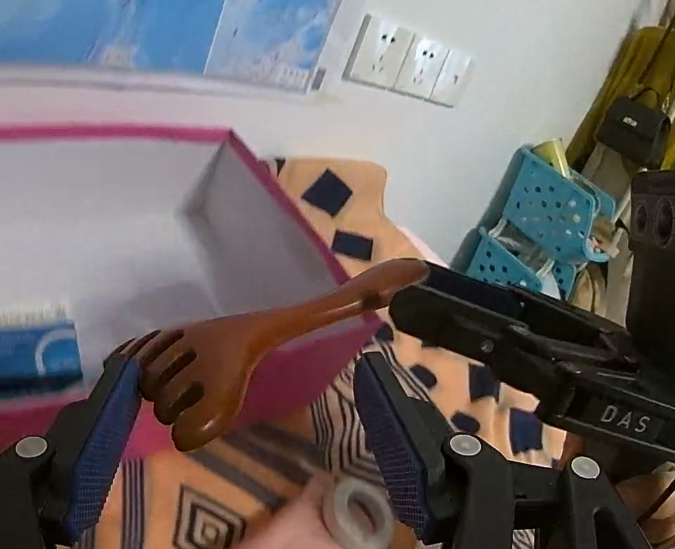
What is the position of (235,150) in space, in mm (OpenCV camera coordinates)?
(-92, -114, 379)

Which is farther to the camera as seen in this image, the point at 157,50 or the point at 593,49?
the point at 593,49

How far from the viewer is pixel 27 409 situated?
0.448 feet

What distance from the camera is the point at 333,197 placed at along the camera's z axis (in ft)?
1.818

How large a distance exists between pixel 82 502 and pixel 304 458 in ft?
0.830

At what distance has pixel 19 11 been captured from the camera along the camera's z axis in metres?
0.223

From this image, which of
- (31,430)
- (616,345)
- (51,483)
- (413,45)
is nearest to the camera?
(51,483)

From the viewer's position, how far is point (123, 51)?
0.307 metres

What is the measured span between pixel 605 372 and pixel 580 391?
0.029m

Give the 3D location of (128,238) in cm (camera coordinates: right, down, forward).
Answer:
(-19.3, -3.3, 36.9)

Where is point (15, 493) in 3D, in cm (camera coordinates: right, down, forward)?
(-5.4, 4.1, 5.4)

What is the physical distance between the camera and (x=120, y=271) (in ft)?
1.117

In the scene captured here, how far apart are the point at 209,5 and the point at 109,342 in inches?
12.03

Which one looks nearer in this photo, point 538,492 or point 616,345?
point 538,492

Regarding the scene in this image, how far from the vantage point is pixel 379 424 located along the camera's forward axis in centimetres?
10.3

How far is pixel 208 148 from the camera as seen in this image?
384 mm

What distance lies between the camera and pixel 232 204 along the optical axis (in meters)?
0.398

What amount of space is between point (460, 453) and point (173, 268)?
1.117 feet

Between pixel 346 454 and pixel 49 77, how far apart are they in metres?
0.396

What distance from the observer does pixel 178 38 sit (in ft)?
1.087

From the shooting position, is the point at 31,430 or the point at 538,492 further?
the point at 31,430

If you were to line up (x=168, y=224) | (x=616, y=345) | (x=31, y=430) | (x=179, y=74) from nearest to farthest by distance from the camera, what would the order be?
(x=31, y=430)
(x=616, y=345)
(x=179, y=74)
(x=168, y=224)

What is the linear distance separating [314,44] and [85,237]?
1.019ft
